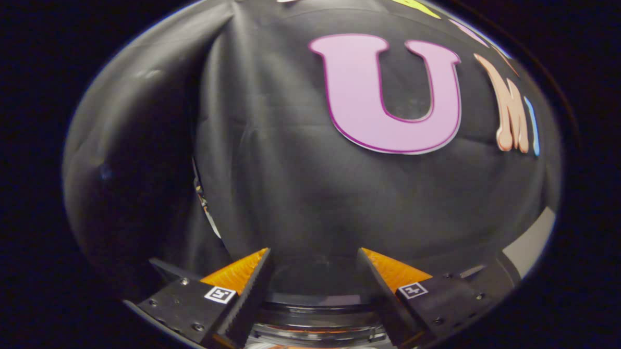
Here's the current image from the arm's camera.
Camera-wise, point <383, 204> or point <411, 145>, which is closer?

Pretty sure it's point <411, 145>.

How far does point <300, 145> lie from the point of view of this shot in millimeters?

Maybe 380 millimeters.

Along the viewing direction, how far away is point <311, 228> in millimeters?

The camera is 425 millimeters from point <311, 228>.

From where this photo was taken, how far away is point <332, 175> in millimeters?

Point <332, 175> sits about 394 millimeters away.

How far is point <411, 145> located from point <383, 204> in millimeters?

Close to 181 millimeters.

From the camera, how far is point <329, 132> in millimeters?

Looks like 368 millimeters.

